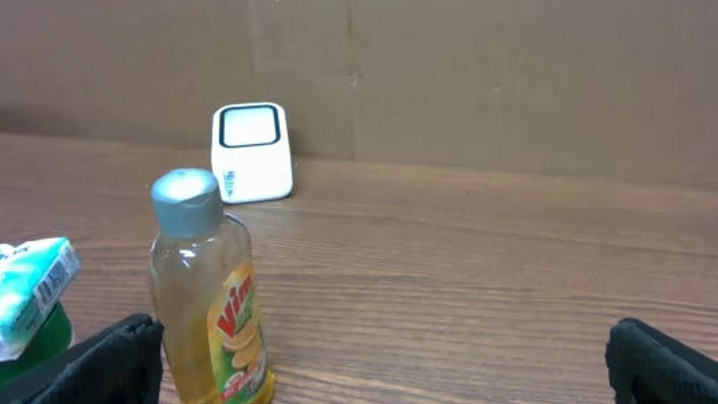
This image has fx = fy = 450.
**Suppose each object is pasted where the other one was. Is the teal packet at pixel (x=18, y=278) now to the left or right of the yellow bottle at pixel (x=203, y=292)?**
right

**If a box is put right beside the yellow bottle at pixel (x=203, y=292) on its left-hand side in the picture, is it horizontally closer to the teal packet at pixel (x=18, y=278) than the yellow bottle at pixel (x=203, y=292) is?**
yes

